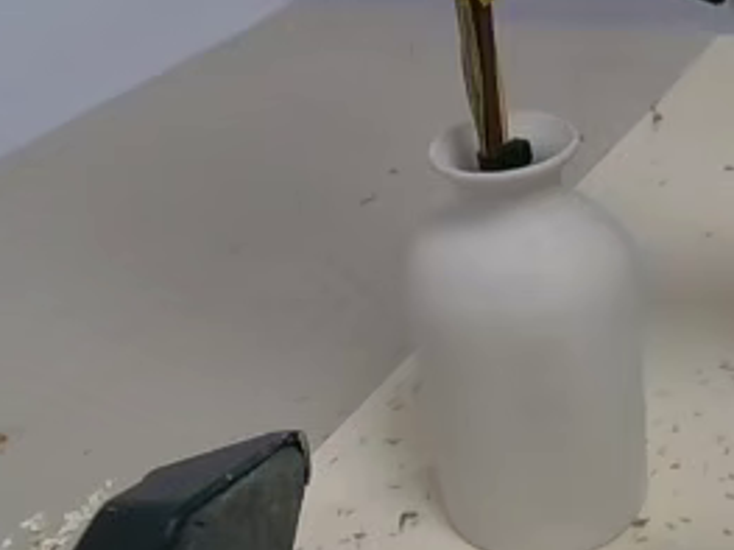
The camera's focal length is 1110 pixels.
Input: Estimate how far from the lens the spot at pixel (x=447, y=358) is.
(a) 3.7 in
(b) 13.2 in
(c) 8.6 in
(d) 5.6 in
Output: (b)
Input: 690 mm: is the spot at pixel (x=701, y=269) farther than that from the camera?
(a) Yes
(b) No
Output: (b)
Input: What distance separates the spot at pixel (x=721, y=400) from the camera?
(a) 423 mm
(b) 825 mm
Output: (a)
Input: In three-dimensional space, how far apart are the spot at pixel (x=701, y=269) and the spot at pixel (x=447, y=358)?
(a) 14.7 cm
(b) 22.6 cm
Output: (b)
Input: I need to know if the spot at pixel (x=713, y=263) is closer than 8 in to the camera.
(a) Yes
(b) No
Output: (b)
